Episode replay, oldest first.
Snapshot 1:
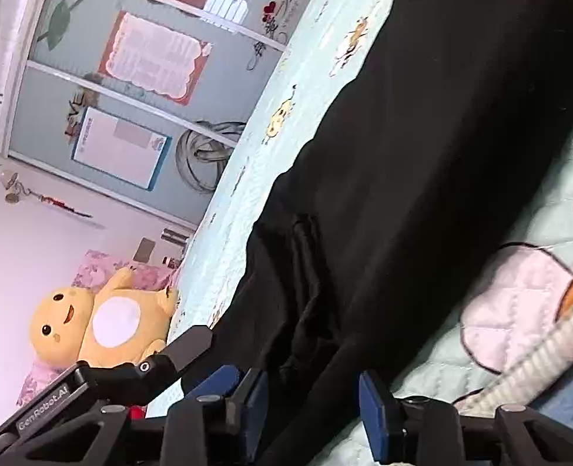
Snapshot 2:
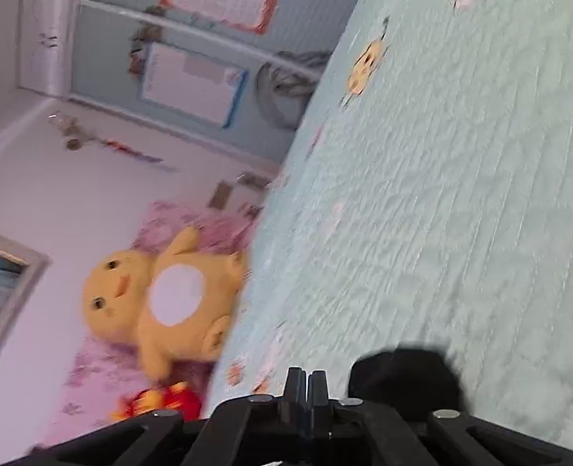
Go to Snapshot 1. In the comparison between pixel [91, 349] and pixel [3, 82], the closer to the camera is pixel [91, 349].
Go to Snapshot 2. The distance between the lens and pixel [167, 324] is 1.39 meters.
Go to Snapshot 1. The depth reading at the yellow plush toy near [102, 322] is 1.56 meters.
